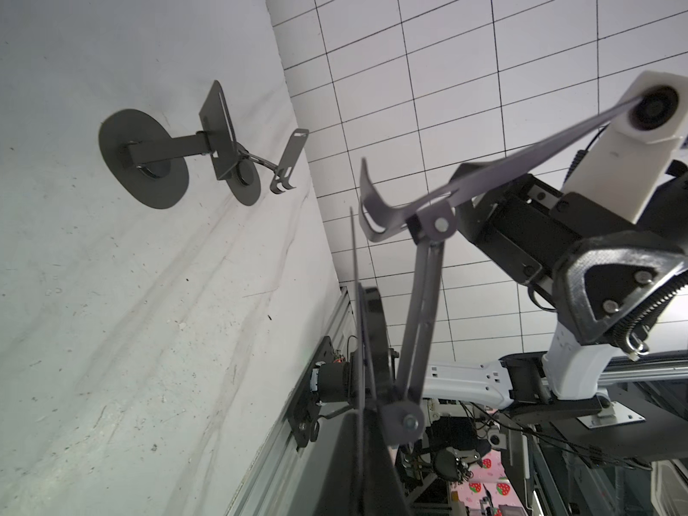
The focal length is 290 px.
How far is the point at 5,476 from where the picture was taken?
6.43 inches

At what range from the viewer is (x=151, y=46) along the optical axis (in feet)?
1.006

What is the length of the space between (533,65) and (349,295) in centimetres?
61.9

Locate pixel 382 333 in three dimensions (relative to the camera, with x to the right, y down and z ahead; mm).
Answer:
(14, 25, 102)

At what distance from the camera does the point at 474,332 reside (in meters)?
0.742

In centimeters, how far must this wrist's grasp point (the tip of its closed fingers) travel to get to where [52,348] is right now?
21.4

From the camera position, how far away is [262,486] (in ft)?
1.179

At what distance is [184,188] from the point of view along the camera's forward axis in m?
0.316

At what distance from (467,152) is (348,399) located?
1.739ft

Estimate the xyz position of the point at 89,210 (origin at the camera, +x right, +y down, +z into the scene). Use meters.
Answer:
(-0.194, -0.034, 0.225)

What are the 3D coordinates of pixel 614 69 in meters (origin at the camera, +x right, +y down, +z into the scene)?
(0.507, -0.331, 0.536)

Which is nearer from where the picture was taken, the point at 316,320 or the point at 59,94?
the point at 59,94

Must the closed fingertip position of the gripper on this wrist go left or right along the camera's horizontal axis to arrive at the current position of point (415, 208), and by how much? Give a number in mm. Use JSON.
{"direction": "right", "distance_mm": 22}

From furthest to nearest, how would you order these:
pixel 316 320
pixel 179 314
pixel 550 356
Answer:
pixel 316 320 → pixel 550 356 → pixel 179 314

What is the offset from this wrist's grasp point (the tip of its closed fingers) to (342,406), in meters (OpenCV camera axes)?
(-0.004, 0.218, 0.464)

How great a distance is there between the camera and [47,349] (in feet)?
0.619

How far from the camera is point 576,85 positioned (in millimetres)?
554

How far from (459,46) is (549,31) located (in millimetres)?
161

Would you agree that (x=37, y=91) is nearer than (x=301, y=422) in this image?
Yes

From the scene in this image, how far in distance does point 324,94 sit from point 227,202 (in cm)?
40.3

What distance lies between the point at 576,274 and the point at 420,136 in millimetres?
564

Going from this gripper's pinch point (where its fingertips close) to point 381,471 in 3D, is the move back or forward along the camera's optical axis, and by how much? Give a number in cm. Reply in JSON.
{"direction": "back", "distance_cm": 2.9}

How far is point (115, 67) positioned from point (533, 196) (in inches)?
14.55

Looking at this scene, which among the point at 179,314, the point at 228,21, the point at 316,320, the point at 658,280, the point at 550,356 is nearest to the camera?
the point at 658,280

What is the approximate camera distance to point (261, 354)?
403 millimetres

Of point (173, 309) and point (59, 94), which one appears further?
point (173, 309)

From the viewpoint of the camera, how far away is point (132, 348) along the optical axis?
0.784 feet
